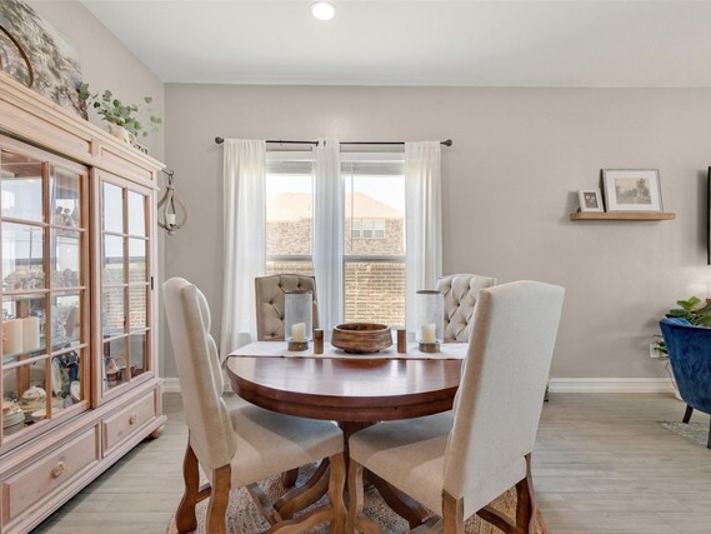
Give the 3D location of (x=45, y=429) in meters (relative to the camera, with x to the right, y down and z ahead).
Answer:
(-1.32, 0.69, 1.65)

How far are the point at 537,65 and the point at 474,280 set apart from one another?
1.99 m

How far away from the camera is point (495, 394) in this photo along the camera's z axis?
1.09 meters

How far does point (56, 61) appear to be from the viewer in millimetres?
2137

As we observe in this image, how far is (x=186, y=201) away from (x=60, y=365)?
193 cm

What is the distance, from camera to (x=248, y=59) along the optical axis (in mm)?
3042

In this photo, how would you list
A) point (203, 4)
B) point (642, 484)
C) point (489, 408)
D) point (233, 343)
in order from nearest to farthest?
1. point (489, 408)
2. point (642, 484)
3. point (203, 4)
4. point (233, 343)

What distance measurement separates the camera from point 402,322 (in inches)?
136

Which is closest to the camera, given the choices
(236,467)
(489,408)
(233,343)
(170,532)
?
(489,408)

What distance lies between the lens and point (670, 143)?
3474 millimetres

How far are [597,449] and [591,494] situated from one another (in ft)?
1.88

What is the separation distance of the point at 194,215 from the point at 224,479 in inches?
105

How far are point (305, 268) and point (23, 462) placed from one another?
2254 mm

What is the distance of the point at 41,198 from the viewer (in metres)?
1.70

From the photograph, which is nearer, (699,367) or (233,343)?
(699,367)

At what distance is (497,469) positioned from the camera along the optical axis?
1.20 metres

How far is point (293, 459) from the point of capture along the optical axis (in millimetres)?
1380

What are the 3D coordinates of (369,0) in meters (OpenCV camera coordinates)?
(0.08, -1.63, 2.35)

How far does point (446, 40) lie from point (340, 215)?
1.55m

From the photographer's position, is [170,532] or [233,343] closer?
[170,532]

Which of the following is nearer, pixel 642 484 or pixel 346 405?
pixel 346 405

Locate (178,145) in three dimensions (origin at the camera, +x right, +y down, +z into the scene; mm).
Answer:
(-1581, -1080, 3428)

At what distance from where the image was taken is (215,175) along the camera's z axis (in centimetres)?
344
